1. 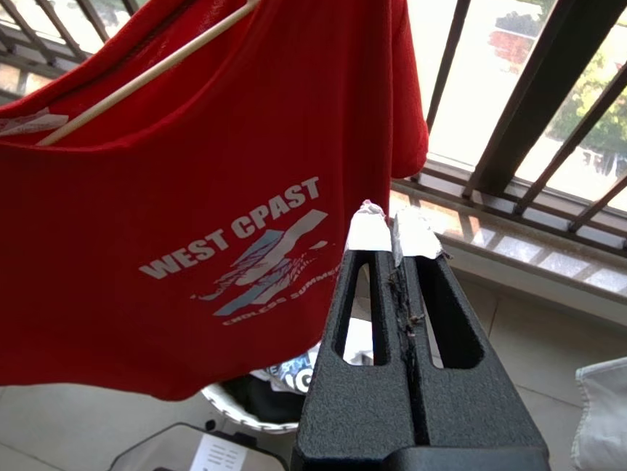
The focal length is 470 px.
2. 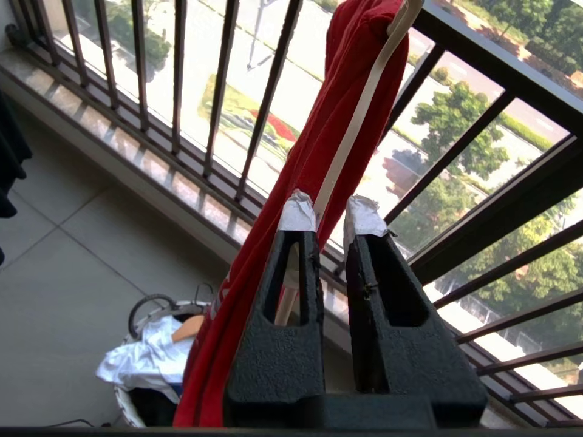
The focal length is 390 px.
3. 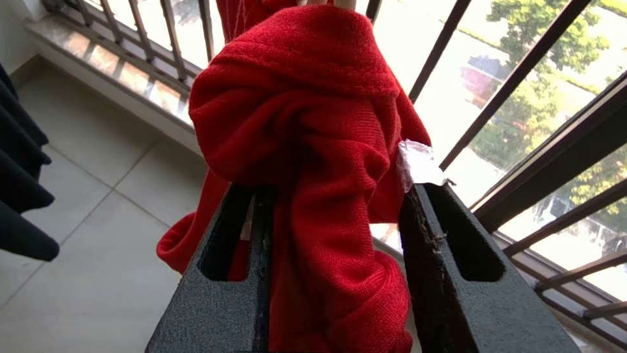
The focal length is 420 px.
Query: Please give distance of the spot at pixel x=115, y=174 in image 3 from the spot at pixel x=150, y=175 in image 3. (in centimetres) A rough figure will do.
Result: approx 13 cm
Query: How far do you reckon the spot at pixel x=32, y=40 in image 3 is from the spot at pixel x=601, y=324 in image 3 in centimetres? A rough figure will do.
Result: 205 cm or so.
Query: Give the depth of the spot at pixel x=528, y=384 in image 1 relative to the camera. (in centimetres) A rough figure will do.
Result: Maybe 117 cm.
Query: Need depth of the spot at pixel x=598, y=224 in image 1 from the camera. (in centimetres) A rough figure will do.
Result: Depth: 99 cm.
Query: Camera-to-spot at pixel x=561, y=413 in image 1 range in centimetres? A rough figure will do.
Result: Approximately 114 cm.
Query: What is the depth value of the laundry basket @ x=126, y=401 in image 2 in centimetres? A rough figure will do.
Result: The laundry basket @ x=126, y=401 in image 2 sits about 93 cm away.
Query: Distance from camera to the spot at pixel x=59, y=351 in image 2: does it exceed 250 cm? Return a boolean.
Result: false
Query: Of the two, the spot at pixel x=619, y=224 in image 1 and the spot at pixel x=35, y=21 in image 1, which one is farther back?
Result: My answer is the spot at pixel x=35, y=21 in image 1.
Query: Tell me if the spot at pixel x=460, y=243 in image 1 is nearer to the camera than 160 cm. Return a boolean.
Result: true
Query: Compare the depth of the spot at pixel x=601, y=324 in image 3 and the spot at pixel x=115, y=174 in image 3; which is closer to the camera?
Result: The spot at pixel x=601, y=324 in image 3 is nearer.
